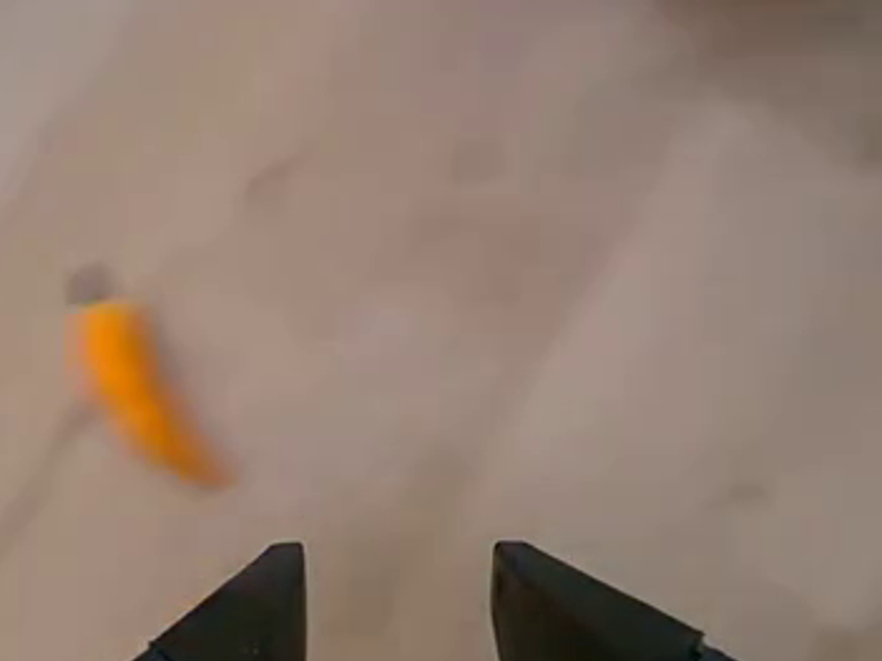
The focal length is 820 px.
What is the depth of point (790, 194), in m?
0.194
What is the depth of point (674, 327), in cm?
19.4
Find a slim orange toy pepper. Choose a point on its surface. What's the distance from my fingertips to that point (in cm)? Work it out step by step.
Where the fingertips would meet: pixel (401, 595), depth ≈ 11.0 cm
Slim orange toy pepper: pixel (139, 393), depth ≈ 19.8 cm
Forward = object depth - fingertip depth = 19.8 - 11.0 = 8.8 cm
Right of the fingertips ≈ -5.5 cm
Down from the fingertips ≈ -3.4 cm
Straight-line distance = √(forward² + right² + down²) = √(8.8² + (-5.5)² + (-3.4)²) = 10.9 cm
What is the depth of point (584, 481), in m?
0.192
